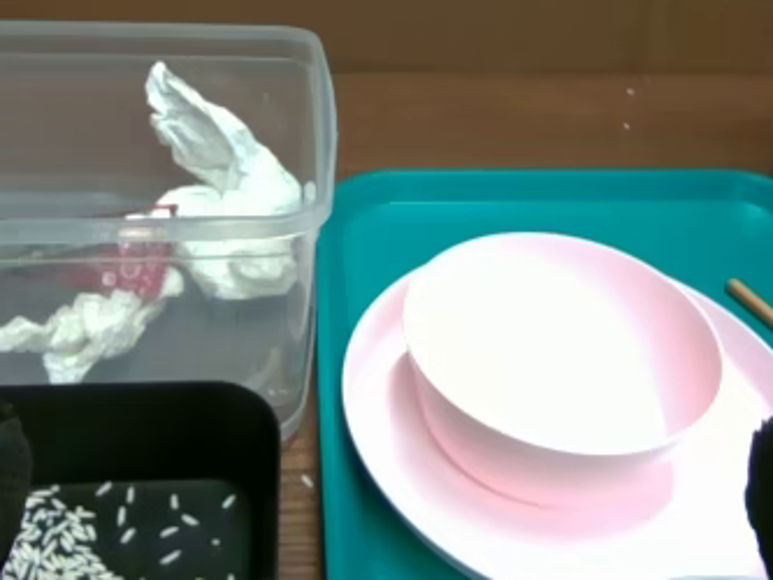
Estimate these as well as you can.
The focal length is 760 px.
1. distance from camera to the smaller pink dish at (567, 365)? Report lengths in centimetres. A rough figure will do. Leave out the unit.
31
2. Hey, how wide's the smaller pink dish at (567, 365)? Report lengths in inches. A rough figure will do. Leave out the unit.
5
